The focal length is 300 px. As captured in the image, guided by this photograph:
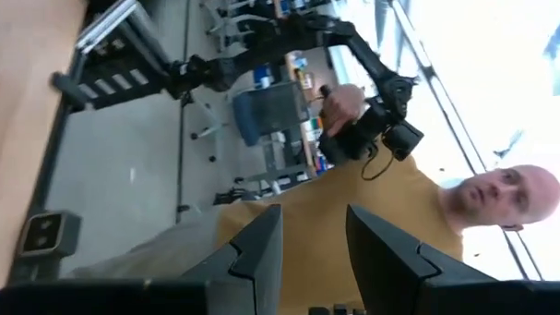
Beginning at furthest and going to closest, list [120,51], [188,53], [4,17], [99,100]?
[188,53] > [99,100] > [120,51] > [4,17]

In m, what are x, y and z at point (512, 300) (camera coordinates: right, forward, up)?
(0.029, 0.036, -0.018)

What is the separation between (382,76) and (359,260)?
53.3 centimetres

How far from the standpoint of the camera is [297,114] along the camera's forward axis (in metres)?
3.322

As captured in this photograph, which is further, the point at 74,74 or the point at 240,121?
the point at 240,121

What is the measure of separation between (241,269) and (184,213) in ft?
8.254

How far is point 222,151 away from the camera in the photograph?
363.9 centimetres

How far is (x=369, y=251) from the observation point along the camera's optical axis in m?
0.082

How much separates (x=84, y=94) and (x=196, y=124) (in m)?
2.716

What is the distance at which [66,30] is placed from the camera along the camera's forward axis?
47.3 cm

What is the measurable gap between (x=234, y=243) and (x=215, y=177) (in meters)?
3.249

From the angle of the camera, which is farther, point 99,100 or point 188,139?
point 188,139

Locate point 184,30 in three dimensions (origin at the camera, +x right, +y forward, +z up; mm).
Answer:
(-1056, 3341, 1416)

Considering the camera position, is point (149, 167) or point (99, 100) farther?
point (149, 167)

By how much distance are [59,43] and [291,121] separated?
2.910 m

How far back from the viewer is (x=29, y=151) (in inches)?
14.32

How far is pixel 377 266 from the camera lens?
77mm

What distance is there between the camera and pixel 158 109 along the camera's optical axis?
7.977 ft

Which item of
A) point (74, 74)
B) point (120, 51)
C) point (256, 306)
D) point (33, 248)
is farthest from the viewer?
point (120, 51)

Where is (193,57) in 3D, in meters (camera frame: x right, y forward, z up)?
(-0.213, 0.738, 0.245)

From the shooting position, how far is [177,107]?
2.768 m

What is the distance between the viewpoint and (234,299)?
45 mm

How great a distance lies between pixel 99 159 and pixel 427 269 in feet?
6.267
